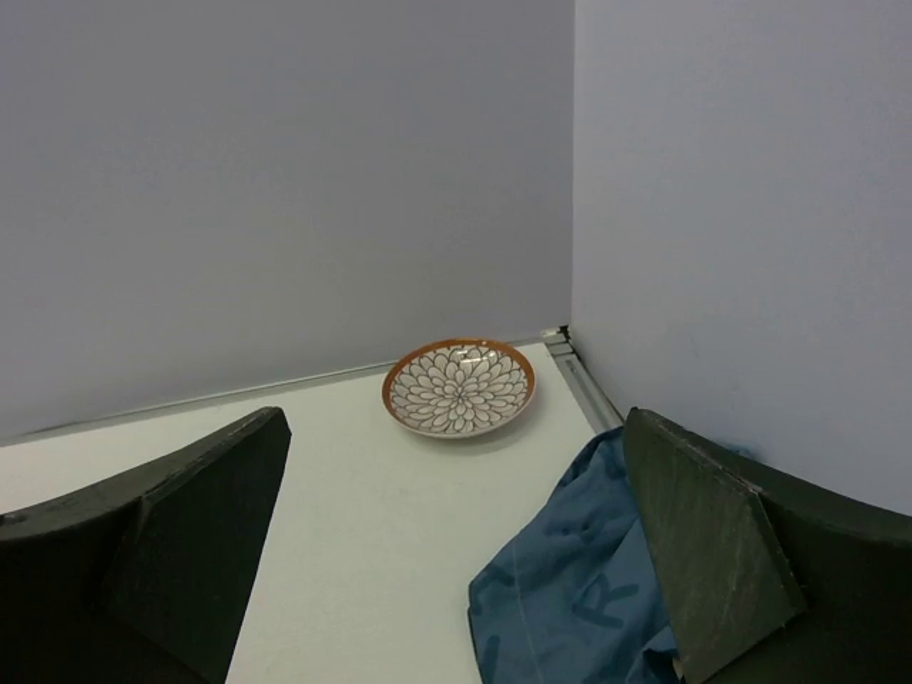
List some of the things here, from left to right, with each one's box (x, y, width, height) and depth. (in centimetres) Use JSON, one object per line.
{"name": "patterned bowl", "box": [382, 338, 154, 101], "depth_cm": 77.8}
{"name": "dark blue cloth", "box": [469, 429, 208, 255], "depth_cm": 51.9}

